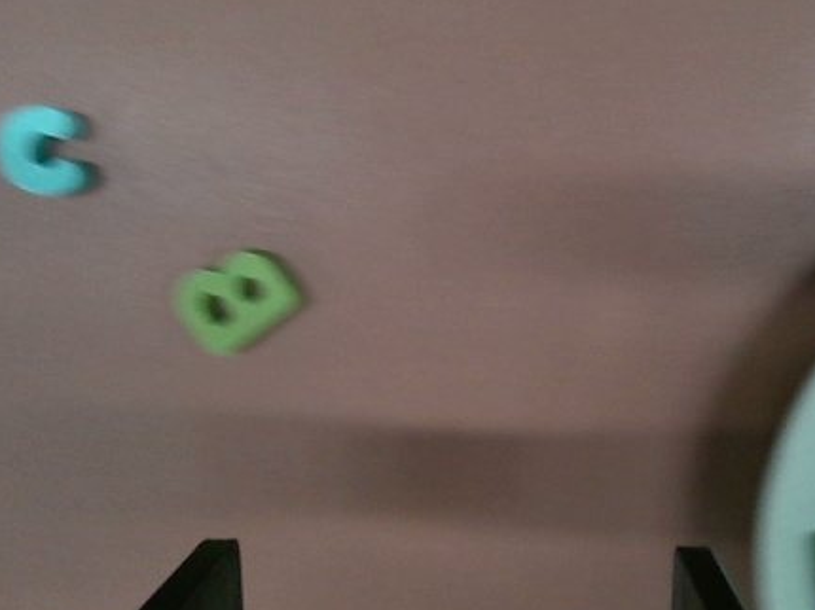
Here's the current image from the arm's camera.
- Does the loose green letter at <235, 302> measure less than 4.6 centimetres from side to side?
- Yes.
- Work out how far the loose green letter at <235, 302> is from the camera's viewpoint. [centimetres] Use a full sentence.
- The camera sees the loose green letter at <235, 302> at a depth of 21.4 centimetres.
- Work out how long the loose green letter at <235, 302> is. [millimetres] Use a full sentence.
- The longest measurement of the loose green letter at <235, 302> is around 34 millimetres.
